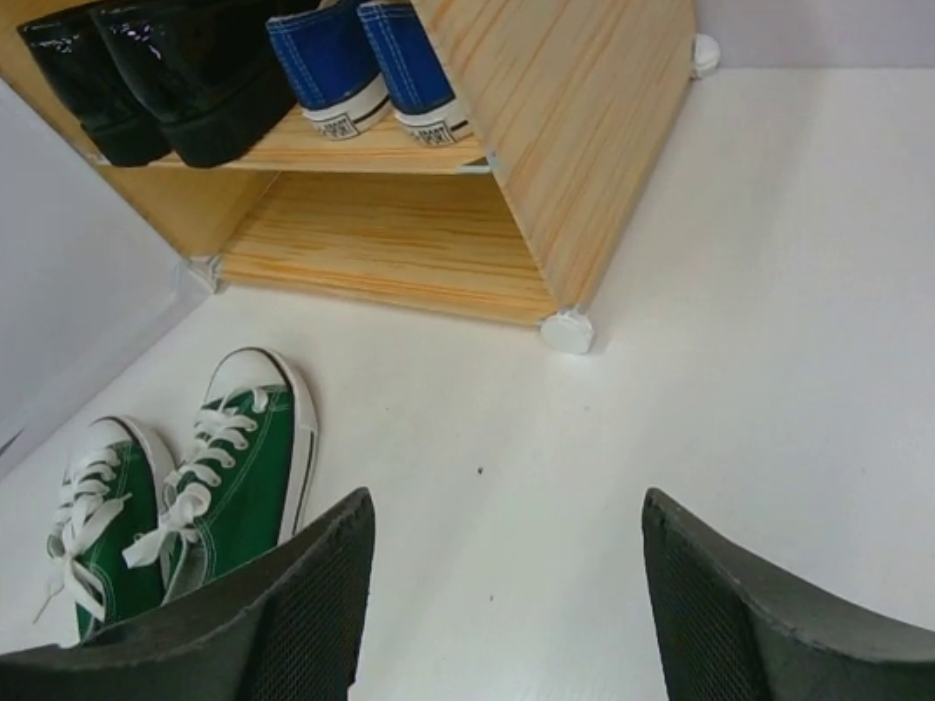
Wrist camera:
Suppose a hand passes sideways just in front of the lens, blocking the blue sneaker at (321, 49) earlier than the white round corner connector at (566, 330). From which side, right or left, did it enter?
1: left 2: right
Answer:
1
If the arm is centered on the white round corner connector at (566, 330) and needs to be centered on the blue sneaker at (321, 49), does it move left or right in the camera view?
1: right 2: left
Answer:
2
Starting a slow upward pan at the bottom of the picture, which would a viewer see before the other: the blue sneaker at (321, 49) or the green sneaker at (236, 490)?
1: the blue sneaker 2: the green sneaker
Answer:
2
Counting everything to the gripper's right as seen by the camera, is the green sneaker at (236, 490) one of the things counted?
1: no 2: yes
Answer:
1
